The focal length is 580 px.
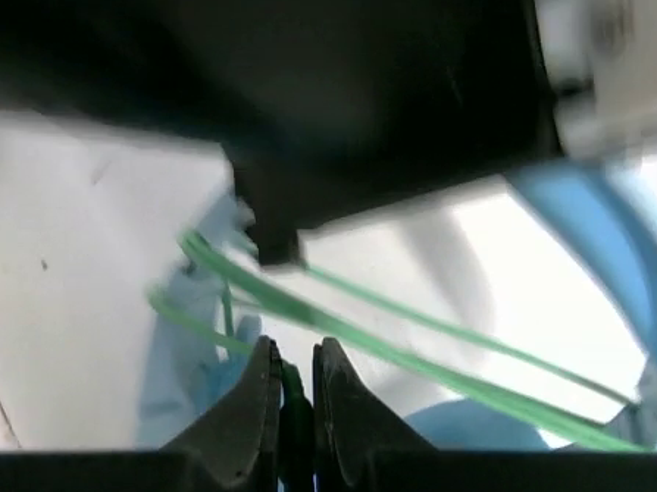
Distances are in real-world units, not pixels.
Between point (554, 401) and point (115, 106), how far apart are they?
343 millimetres

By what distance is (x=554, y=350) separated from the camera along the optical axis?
13.92 inches

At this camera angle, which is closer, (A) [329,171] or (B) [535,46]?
(B) [535,46]

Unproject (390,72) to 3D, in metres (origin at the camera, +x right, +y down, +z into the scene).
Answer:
(0.010, -0.027, 0.092)

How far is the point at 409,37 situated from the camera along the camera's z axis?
0.09 metres

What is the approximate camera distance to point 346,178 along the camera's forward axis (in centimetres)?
12.2

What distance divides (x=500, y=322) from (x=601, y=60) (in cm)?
28.1

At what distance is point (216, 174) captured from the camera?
36.5 cm

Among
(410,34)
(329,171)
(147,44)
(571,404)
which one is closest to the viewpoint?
(147,44)

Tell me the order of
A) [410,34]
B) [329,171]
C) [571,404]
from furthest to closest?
[571,404]
[329,171]
[410,34]

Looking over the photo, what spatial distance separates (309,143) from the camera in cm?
9.8

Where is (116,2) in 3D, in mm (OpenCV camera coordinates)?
(-21, -24, 56)

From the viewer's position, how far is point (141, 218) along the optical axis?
0.36 meters

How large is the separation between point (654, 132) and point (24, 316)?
355 mm

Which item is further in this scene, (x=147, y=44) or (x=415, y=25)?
(x=415, y=25)

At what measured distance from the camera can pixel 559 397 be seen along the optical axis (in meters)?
0.35

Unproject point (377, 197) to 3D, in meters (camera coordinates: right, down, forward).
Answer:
(0.010, -0.010, 0.117)

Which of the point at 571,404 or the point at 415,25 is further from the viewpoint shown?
the point at 571,404

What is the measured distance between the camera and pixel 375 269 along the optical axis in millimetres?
358

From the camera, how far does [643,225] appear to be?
15.9 centimetres

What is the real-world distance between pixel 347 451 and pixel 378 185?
57mm

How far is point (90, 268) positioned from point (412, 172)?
29.4cm

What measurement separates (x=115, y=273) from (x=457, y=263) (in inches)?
8.36
